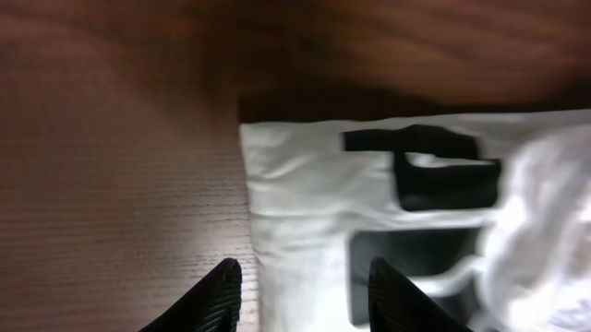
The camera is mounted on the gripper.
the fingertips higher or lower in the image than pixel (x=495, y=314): higher
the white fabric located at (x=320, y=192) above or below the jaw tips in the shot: above
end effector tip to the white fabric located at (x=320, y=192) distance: 0.06 m
